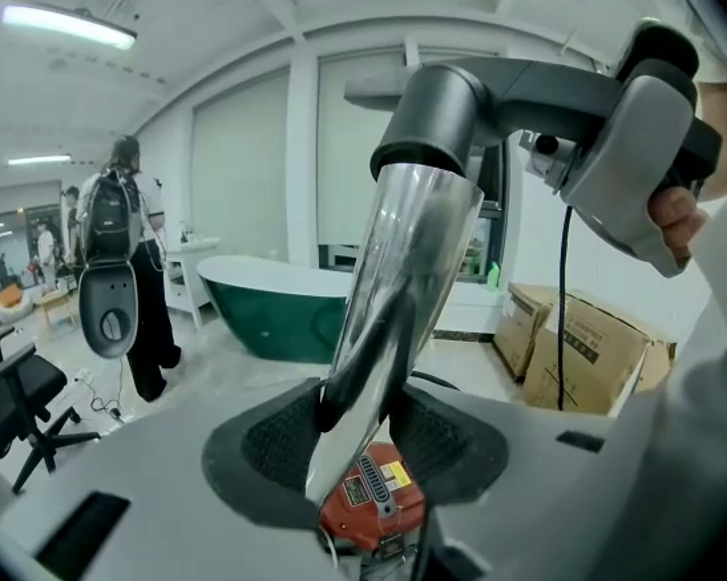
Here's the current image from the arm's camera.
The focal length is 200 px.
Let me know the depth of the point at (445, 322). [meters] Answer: Around 1.627 m.
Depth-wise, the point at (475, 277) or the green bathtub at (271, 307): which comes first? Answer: The green bathtub at (271, 307).
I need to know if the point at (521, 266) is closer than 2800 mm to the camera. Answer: Yes.
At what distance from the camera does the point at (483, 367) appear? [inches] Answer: Around 50.5 in.
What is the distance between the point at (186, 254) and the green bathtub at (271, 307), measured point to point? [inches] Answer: Around 45.5 in.
